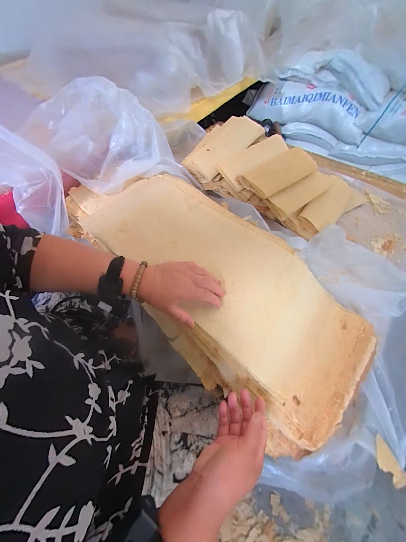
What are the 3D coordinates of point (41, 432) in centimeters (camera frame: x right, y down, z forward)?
(-13.6, 13.6, 16.1)

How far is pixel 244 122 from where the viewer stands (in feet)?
2.155

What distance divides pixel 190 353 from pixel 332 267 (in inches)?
17.32

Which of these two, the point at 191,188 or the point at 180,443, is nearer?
the point at 180,443

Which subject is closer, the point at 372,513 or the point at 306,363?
the point at 306,363

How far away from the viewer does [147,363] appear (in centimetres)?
56.3

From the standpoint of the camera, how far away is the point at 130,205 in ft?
1.812

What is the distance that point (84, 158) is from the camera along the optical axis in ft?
1.945

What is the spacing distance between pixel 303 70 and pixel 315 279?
131.7 cm

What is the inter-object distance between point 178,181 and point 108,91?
33.0 cm

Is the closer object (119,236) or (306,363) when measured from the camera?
(306,363)

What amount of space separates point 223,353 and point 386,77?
149.6cm

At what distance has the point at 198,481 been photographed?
24.0 cm

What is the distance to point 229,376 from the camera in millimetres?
382

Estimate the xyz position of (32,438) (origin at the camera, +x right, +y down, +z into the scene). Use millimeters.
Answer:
(-138, 135, 153)

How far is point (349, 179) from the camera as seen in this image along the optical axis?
0.737 metres

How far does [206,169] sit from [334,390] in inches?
25.59

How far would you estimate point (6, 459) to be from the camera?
0.445 ft

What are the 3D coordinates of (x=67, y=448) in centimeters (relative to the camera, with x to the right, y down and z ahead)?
(-12.0, 15.8, 17.0)

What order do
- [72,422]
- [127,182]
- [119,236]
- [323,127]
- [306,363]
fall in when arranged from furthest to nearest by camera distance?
[323,127] → [127,182] → [119,236] → [306,363] → [72,422]

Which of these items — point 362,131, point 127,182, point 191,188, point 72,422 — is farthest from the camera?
point 362,131

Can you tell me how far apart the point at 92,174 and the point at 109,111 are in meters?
0.199

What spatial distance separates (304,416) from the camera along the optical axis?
1.131 ft
